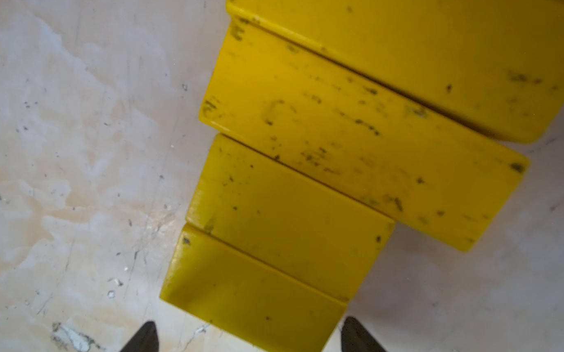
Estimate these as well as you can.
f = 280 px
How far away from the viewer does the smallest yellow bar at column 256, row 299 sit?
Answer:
0.093 m.
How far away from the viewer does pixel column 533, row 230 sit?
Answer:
0.103 m.
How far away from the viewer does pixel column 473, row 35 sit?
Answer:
0.079 m.
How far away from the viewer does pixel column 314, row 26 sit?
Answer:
0.078 m.
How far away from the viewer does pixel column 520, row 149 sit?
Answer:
0.099 m.
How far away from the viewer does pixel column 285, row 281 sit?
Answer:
0.092 m.
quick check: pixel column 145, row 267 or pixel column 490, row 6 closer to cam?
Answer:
Pixel column 490, row 6.
